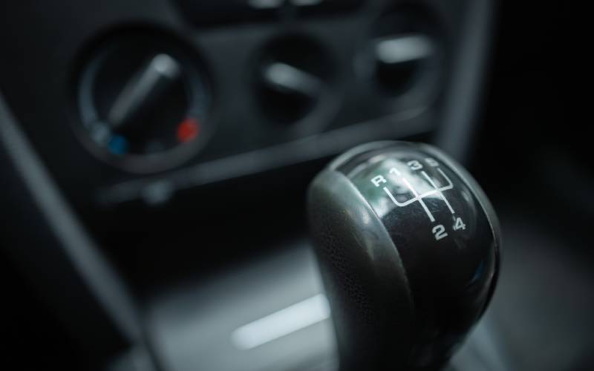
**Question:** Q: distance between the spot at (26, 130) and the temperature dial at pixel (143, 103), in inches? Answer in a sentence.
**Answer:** A string stretched from the spot at (26, 130) to the temperature dial at pixel (143, 103) would measure 1.9 inches.

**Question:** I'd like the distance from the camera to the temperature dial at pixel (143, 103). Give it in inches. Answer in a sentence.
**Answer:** Seen from the camera, the temperature dial at pixel (143, 103) lies at a depth of 10.0 inches.

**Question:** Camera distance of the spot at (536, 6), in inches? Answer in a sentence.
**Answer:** The spot at (536, 6) is at a depth of 13.5 inches.

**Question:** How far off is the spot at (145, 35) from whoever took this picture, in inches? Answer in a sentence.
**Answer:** From the lens, the spot at (145, 35) is about 10.0 inches away.

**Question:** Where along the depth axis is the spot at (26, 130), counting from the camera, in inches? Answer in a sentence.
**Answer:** The depth of the spot at (26, 130) is 9.4 inches.

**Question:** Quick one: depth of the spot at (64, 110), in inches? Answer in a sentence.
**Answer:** From the viewpoint of this photo, the spot at (64, 110) is 9.6 inches away.

